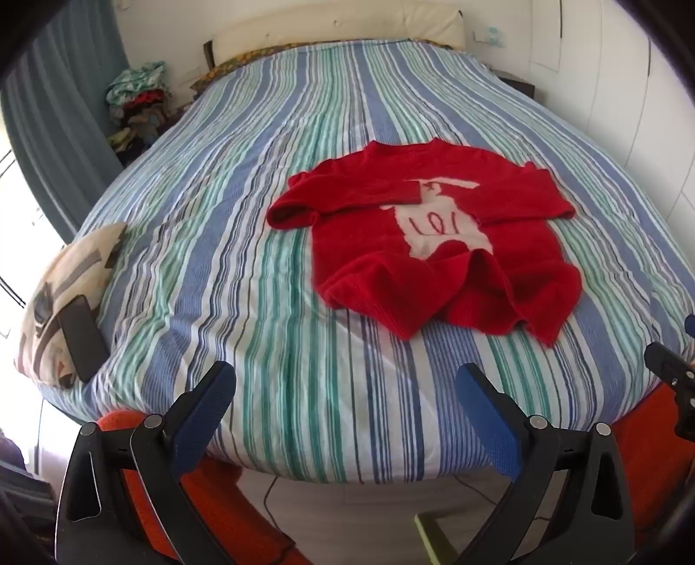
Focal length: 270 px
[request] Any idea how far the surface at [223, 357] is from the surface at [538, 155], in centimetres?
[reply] 71.6
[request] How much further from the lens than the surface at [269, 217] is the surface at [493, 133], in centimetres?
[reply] 14.4
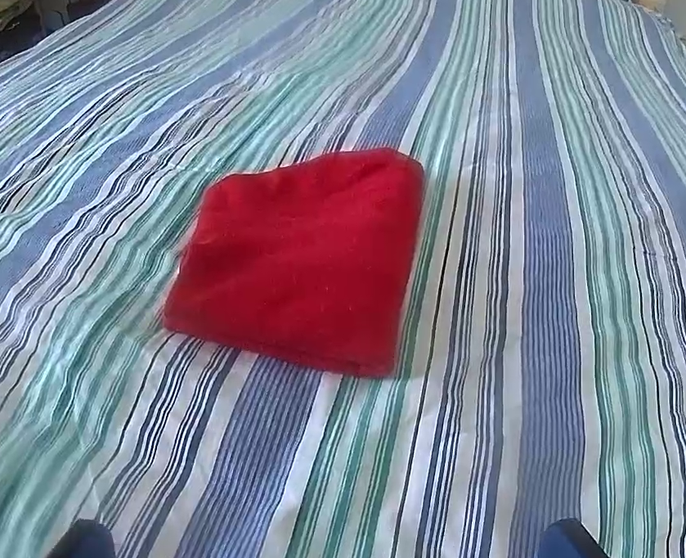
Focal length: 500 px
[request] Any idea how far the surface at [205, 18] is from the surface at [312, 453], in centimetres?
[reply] 119.5
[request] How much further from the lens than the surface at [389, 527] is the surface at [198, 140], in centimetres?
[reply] 34.0
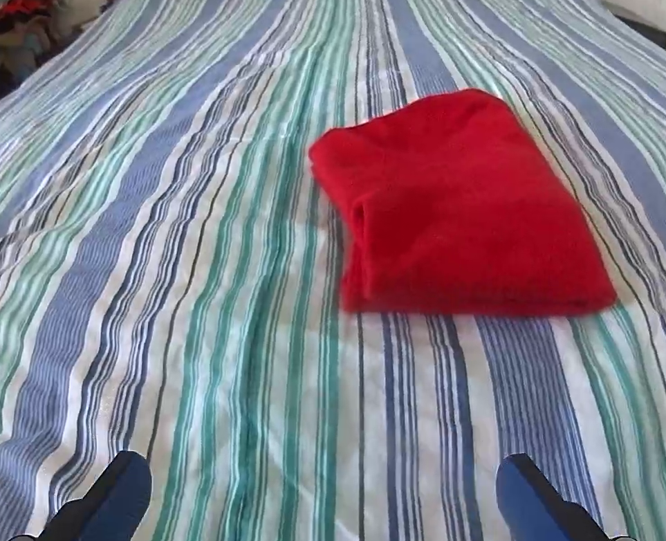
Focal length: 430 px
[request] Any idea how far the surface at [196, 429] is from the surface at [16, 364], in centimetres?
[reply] 18.0
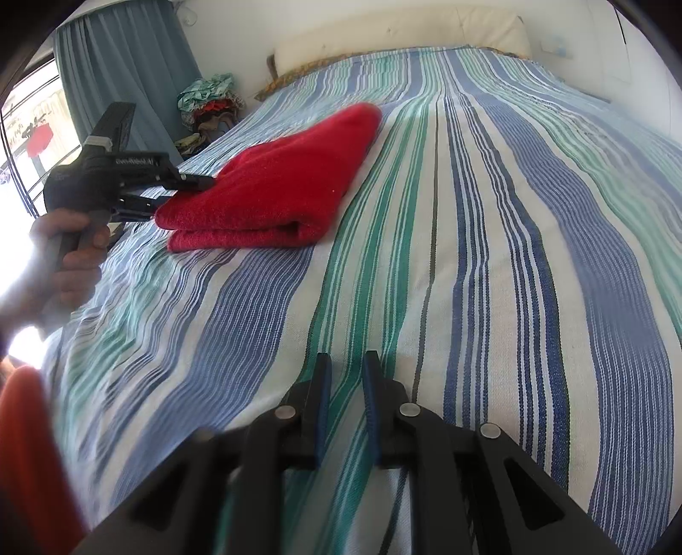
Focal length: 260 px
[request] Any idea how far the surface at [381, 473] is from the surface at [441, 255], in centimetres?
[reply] 10.6
